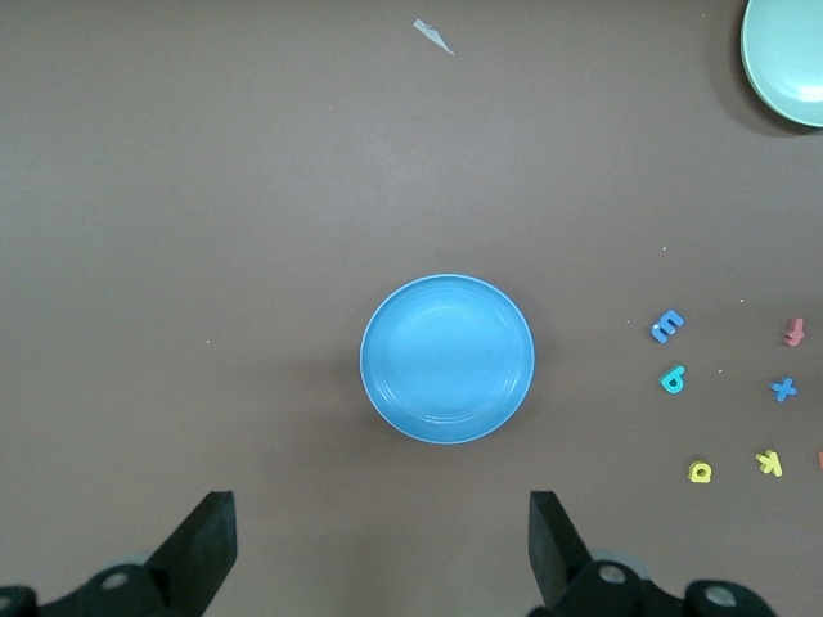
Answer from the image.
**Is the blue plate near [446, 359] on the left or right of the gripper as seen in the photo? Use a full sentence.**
Measured against the claw, the blue plate near [446, 359] lies right.

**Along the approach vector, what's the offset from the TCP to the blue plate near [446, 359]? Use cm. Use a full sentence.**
Depth-wise, along the approach, the blue plate near [446, 359] lies in front of the fingers by 41.7 centimeters.

